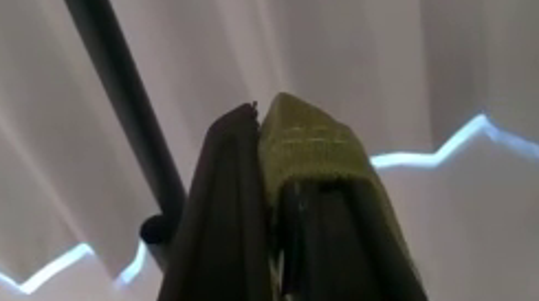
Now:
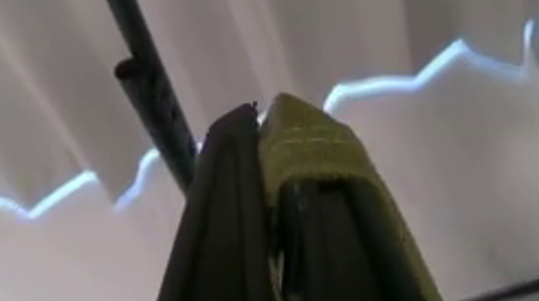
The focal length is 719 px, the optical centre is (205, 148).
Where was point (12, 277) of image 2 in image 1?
out of view
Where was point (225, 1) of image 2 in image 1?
[238, 73]
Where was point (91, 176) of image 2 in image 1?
[88, 250]
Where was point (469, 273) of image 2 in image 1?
out of view
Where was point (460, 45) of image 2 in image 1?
[483, 120]
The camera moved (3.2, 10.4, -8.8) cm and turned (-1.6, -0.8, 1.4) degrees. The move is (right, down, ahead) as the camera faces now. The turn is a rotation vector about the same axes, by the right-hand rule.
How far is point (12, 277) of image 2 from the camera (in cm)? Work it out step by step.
Same point in image 1: out of view, so can't triangulate
Depth by eye ≈ 142.7 cm
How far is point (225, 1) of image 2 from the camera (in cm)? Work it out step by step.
Same point in image 1: (238, 73)
Lens distortion: small
Corrected for the turn = (238, 73) rotated by (1.6, 0.8, -1.4) degrees = (246, 52)
Parallax in y = 52 − 1 = 51 px
Pixels from centre = 52 − 148 = -96 px
Depth = (focal length × move down − pixels from centre × move ahead) / parallax = (719 × 10.4 − (-96) × (-8.8)) / 51 = (7477.6 − 844.8) / 51 = 6632.8 / 51 = 130.1 cm
